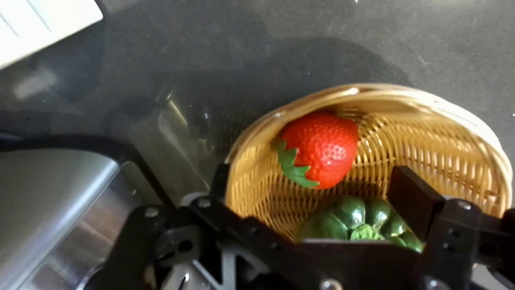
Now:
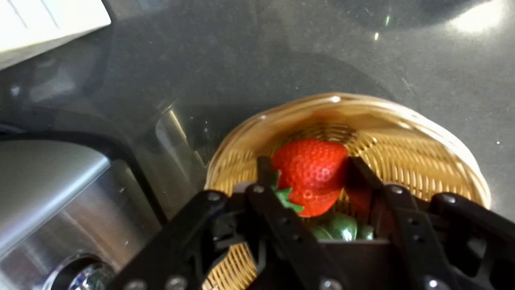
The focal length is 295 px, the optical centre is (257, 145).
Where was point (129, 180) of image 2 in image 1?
[140, 180]
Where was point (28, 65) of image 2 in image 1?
[15, 68]
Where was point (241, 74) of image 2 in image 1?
[249, 63]
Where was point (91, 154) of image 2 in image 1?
[99, 160]
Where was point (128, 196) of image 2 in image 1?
[141, 196]
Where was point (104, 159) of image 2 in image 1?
[113, 163]
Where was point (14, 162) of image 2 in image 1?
[19, 176]
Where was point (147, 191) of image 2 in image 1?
[157, 187]
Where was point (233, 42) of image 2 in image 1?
[239, 29]
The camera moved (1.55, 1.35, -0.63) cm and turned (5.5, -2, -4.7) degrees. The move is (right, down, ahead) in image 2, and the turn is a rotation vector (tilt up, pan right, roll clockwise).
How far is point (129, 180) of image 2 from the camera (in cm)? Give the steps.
Same point in image 1: (140, 180)
Lens distortion: small
With the camera's turn undone = (140, 180) rotated by (-5.5, 2, 4.7) degrees = (147, 199)
Parallax in y = 199 - 180 = 19 px
Pixels from centre = 199 - 145 = 54 px
Depth = (focal length * move down - pixels from centre * move ahead) / parallax = (295 * 1.35 - 54 * (-0.63)) / 19 = (398.25 - (-34.02)) / 19 = 432.27 / 19 = 22.8 cm
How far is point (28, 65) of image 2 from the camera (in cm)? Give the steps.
Same point in image 1: (15, 68)
Lens distortion: small
With the camera's turn undone = (15, 68) rotated by (-5.5, 2, 4.7) degrees = (42, 81)
Parallax in y = 81 - 65 = 16 px
Pixels from centre = 81 - 145 = -64 px
Depth = (focal length * move down - pixels from centre * move ahead) / parallax = (295 * 1.35 - (-64) * (-0.63)) / 16 = (398.25 - 40.32) / 16 = 357.93 / 16 = 22.4 cm
